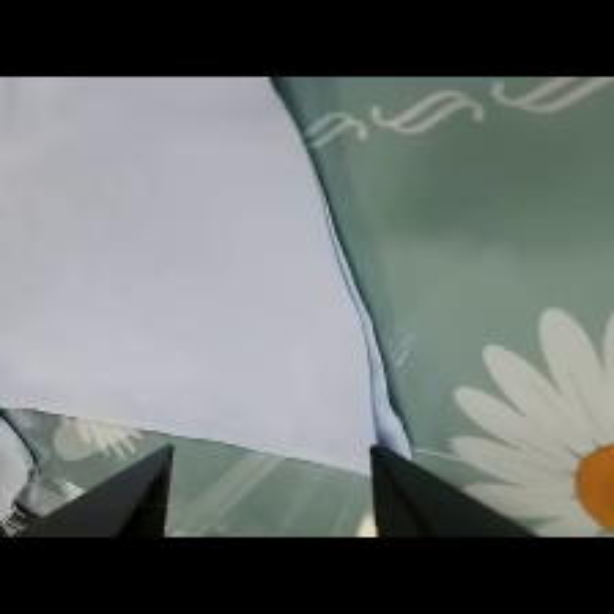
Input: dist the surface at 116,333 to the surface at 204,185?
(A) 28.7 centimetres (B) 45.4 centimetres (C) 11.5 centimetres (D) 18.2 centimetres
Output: (C)
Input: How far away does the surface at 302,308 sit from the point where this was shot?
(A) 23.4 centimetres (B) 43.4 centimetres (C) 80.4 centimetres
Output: (A)
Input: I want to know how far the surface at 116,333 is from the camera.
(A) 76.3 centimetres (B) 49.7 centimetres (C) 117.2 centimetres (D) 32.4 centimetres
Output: (D)
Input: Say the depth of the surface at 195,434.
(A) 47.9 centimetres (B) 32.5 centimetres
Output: (B)
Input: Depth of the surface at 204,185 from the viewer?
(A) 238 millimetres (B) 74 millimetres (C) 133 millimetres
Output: (A)
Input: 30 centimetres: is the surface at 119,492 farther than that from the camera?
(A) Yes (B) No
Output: (B)
